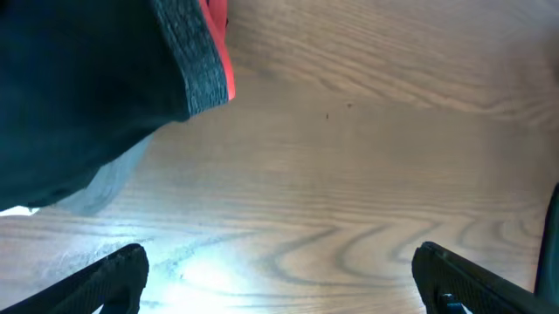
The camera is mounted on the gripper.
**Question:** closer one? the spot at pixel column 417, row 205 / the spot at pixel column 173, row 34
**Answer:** The spot at pixel column 173, row 34

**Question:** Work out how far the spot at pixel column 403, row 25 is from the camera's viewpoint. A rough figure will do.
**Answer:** Approximately 42 cm

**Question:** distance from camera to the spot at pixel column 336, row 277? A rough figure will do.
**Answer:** Approximately 37 cm

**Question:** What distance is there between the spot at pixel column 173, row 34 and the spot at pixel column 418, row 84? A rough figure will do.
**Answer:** Approximately 37 cm

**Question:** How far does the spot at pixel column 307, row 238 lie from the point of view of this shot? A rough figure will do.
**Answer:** Approximately 36 cm

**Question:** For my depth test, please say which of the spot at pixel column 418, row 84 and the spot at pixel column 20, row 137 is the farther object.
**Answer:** The spot at pixel column 418, row 84

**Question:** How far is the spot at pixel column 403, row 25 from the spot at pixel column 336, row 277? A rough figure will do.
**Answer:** Approximately 37 cm

